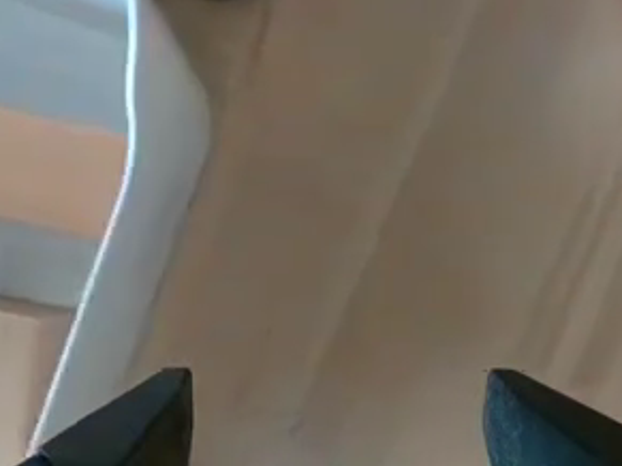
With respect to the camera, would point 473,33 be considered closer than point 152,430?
No

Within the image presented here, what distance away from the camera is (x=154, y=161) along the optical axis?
0.529ft

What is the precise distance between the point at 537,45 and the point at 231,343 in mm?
121

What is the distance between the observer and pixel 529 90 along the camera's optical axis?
0.197m

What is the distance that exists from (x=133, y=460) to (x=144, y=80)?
0.286 feet

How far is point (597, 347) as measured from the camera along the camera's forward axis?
19.0 cm

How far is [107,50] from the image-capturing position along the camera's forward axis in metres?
0.214

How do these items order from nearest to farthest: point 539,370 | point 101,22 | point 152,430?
point 152,430 < point 539,370 < point 101,22

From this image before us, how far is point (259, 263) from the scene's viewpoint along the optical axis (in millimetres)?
205

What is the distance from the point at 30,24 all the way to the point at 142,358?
0.110 meters

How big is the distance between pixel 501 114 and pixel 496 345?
6.5 centimetres

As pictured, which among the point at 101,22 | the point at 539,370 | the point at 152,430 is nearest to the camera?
the point at 152,430

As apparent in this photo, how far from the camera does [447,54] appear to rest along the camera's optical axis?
20.1 cm

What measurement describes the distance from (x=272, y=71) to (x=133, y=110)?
0.077m

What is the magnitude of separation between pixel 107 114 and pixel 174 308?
6.3cm

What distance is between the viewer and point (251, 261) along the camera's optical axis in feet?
0.673

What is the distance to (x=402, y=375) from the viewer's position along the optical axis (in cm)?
19.7

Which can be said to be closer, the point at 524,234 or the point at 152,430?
the point at 152,430

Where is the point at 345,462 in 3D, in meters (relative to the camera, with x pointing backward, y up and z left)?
(-0.198, -0.067, -0.010)

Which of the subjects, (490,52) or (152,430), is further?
(490,52)

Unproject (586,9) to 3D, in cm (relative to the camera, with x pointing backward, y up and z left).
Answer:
(-19.7, 6.1, -7.5)

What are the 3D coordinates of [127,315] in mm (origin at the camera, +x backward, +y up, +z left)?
(-185, -22, 50)

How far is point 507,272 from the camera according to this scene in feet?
0.640
